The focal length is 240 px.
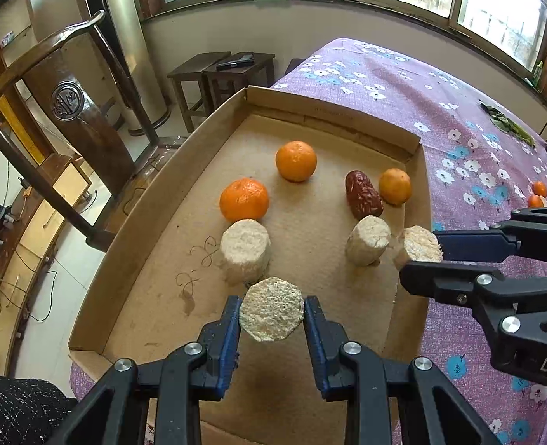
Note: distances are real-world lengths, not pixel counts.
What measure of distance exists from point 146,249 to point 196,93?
1635 millimetres

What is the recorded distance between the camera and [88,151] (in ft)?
1.47

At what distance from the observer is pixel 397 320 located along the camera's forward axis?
145 mm

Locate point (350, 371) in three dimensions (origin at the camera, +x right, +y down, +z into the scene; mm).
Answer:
(27, 51, 67)

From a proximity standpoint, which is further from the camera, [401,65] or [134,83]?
[134,83]

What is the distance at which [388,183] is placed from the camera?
0.19 m

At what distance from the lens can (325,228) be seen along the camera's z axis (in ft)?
0.62

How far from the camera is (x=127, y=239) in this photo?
150 millimetres

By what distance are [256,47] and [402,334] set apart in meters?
1.59

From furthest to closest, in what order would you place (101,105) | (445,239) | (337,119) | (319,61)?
(101,105) → (319,61) → (337,119) → (445,239)

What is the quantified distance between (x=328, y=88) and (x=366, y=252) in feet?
0.95

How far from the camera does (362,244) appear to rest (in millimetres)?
153

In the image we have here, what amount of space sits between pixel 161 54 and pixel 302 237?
6.366 ft

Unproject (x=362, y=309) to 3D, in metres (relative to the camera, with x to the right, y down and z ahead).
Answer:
(0.065, 0.062, 0.156)

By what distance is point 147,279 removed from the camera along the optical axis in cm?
16.3

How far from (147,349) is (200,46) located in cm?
176.4

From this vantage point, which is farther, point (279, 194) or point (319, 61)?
point (319, 61)

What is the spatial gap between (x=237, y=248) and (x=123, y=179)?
24.37 inches

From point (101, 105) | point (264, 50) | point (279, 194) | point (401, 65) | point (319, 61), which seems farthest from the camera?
point (101, 105)

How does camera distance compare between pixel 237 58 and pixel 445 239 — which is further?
pixel 237 58

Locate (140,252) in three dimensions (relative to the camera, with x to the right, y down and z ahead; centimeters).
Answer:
(-10.3, 2.2, 16.4)

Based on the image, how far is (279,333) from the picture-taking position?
101 mm

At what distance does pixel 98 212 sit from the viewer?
1.20 meters
